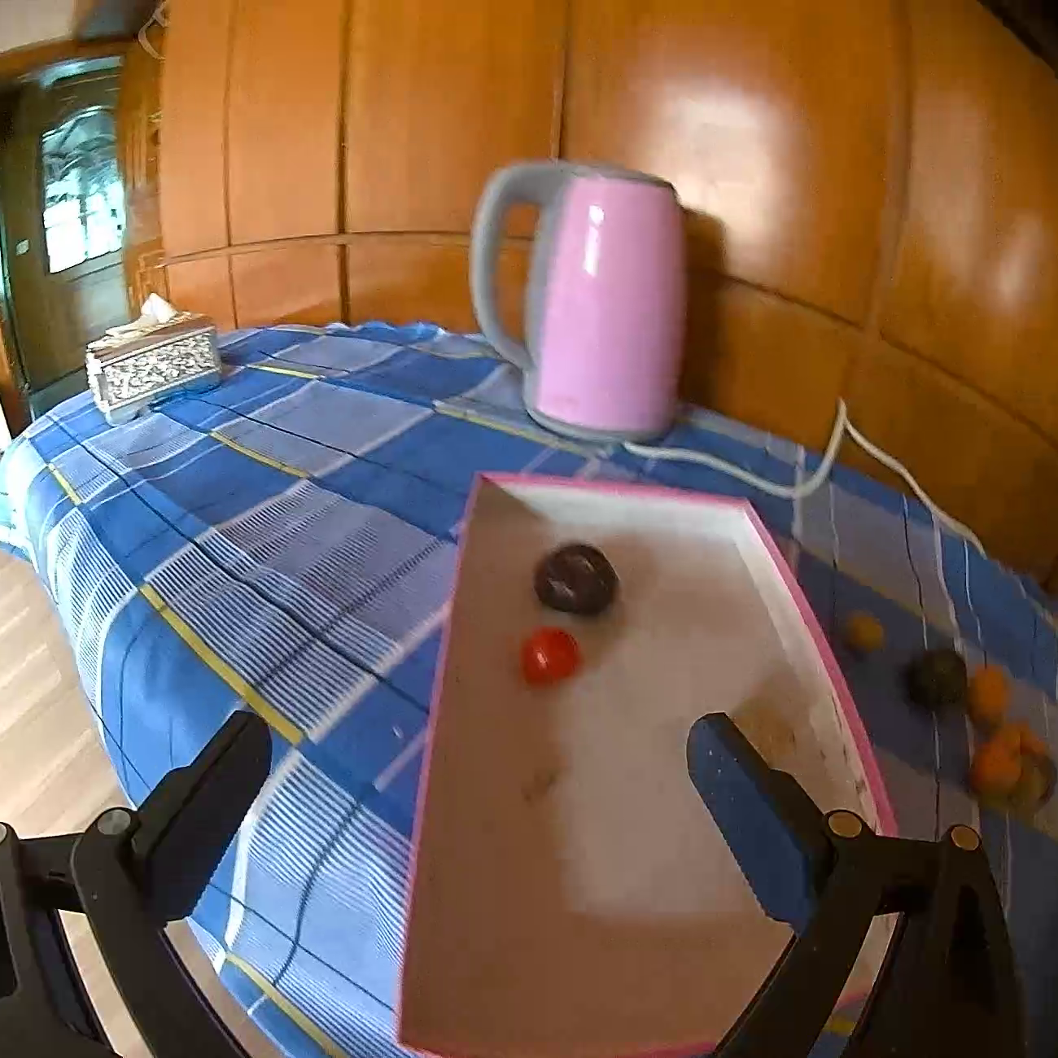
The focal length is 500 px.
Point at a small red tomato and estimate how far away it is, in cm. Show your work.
Location: (552, 655)
Endpoints: (522, 655), (579, 655)
Span in the image = 579 - 522 = 57 px
Physical span ≈ 2.6 cm
Distance from the camera = focal length * physical span / span in the image = 500 * 2.6 / 57 = 22.8 cm
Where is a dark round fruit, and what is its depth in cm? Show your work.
Location: (574, 578)
Endpoints: (535, 570), (617, 585)
Span in the image = sqrt((617 - 535)^2 + (585 - 570)^2) = 83 px
Physical span ≈ 4.3 cm
Distance from the camera = focal length * physical span / span in the image = 500 * 4.3 / 83 = 25.9 cm
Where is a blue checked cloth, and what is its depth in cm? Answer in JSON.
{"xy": [253, 545], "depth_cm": 30.0}
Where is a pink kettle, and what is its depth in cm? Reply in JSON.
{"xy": [605, 281], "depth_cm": 33.9}
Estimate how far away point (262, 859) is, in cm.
17.3
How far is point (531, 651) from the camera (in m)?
0.218
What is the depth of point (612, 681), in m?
0.226
